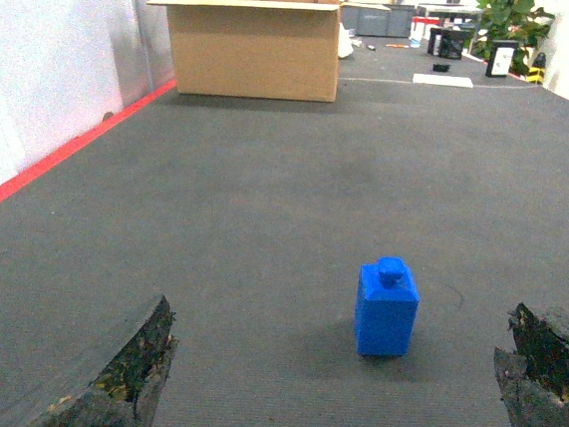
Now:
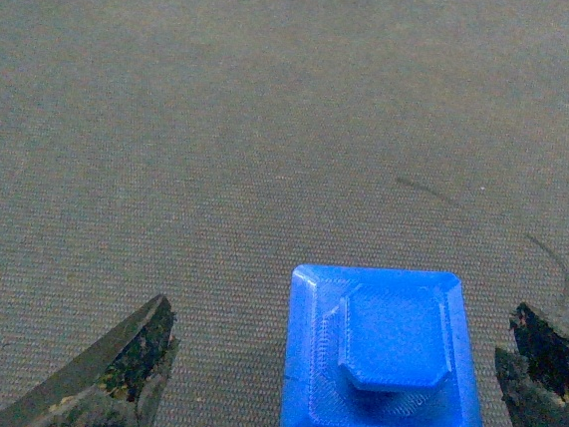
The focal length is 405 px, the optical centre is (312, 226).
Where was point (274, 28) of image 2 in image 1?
[323, 203]
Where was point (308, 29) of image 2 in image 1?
[340, 203]
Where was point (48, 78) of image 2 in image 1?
[219, 225]
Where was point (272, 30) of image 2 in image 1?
[322, 204]
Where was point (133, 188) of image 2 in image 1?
[276, 266]
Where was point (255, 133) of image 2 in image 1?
[326, 245]
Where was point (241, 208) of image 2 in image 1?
[327, 273]
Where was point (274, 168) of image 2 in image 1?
[338, 258]
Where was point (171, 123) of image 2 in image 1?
[286, 242]
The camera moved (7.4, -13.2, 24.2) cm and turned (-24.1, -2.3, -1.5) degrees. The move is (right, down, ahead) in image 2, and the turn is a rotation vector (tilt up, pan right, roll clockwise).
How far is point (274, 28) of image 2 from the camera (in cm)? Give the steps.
Match in image 1: (323, 203)
Lens distortion: small
Without the rotation = (323, 203) rotated by (24.1, 2.3, 1.5) degrees = (345, 17)
Disparity in x = 345 - 274 = 71 px
Pixels from centre = 345 - 312 = 33 px
Depth = (focal length * move right - pixels from centre * move ahead) / disparity = (405 * 7.4 - 33 * 24.2) / 71 = (2997 - 798.6) / 71 = 2198.4 / 71 = 31.0 cm
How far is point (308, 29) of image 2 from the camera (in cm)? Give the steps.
Match in image 1: (340, 203)
Lens distortion: small
Without the rotation = (340, 203) rotated by (24.1, 2.3, 1.5) degrees = (364, 17)
Disparity in x = 364 - 308 = 56 px
Pixels from centre = 364 - 312 = 52 px
Depth = (focal length * move right - pixels from centre * move ahead) / disparity = (405 * 7.4 - 52 * 24.2) / 56 = (2997 - 1258.4) / 56 = 1738.6 / 56 = 31.0 cm
